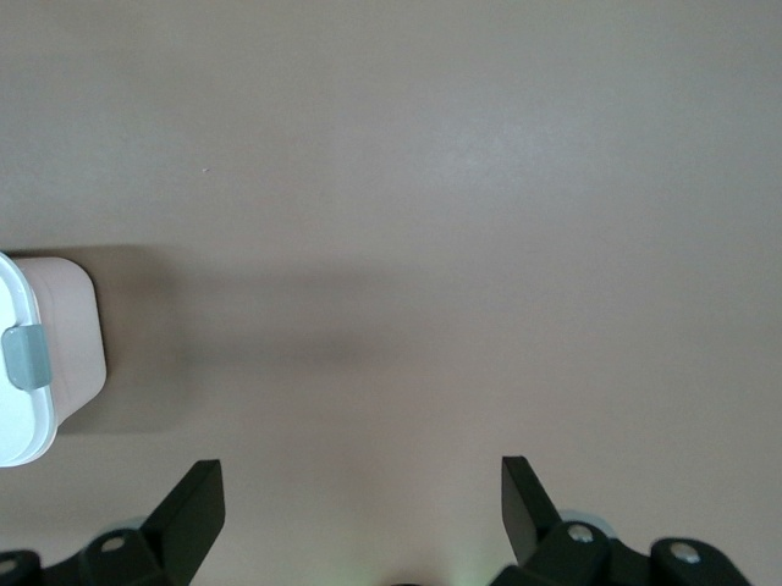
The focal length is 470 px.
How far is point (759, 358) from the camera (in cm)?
59.5
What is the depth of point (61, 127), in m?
0.576
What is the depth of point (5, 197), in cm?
59.6
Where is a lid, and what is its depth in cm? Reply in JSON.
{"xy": [28, 421], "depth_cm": 48.9}
